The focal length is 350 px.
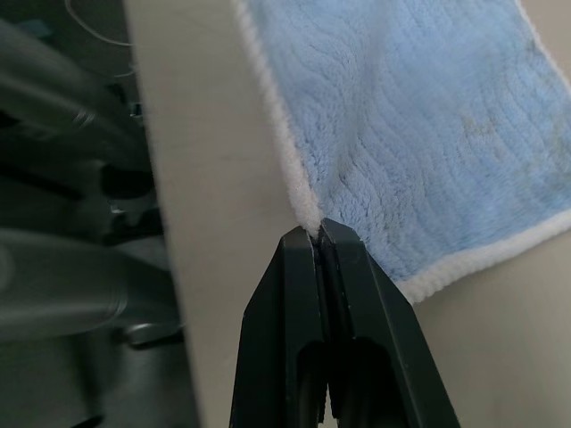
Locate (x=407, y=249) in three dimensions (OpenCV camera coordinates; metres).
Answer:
(0.038, 0.011, 0.106)

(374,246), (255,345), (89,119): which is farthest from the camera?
(89,119)

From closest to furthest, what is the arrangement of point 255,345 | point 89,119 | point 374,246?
point 255,345 → point 374,246 → point 89,119

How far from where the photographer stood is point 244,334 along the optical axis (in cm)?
6.1

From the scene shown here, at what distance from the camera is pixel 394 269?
0.332 ft

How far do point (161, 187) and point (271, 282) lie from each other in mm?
109

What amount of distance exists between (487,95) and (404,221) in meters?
0.065

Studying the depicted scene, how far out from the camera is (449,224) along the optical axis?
0.372 feet

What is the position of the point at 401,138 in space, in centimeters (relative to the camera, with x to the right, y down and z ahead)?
(4.2, -2.6, 12.0)

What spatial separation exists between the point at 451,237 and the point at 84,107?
47.1 cm

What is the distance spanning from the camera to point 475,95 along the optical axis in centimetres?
13.1

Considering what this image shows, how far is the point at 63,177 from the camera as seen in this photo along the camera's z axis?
2.684ft

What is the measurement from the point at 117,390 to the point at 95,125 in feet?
2.070

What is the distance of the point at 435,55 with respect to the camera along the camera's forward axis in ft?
0.444

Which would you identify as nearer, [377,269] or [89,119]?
[377,269]

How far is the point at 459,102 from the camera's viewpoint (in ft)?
0.426

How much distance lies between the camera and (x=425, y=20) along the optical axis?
140 mm

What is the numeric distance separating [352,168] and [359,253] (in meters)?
0.044

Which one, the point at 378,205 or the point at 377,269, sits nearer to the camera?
the point at 377,269

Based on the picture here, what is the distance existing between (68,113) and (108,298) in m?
0.233

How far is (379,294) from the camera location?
65 mm

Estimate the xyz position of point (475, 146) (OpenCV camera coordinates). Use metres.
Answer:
(0.070, -0.024, 0.125)

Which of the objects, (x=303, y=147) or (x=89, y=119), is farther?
(x=89, y=119)
